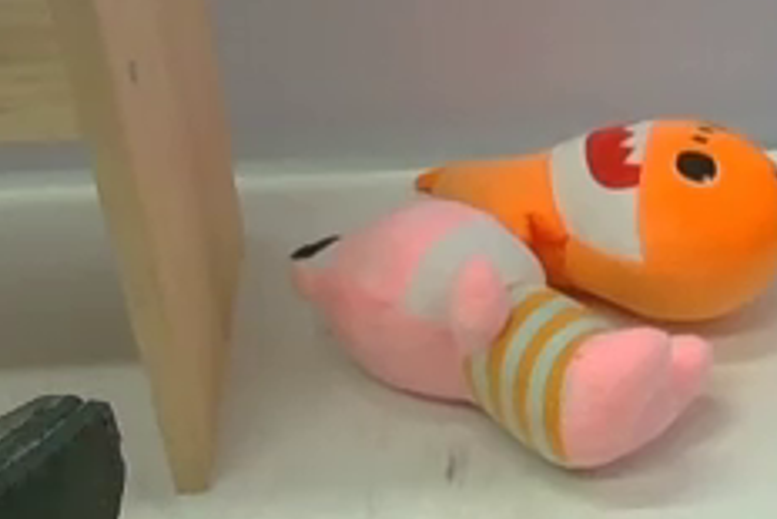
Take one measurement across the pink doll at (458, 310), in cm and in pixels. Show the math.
Actual size ≈ 19.3 cm
Edge pixels: (320, 241), (674, 418)
Apparent size = √((674 - 320)² + (418 - 241)²) = 396 px
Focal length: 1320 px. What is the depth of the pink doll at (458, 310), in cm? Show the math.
Distance = focal length × actual size / apparent size = 1320 × 19.3 / 396 = 64.3 cm
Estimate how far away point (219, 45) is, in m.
0.814
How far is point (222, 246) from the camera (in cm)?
70.6
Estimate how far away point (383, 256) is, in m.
0.628
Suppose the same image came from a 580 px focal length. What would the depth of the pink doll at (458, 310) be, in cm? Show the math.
Distance = focal length × actual size / apparent size = 580 × 19.3 / 396 = 28.3 cm
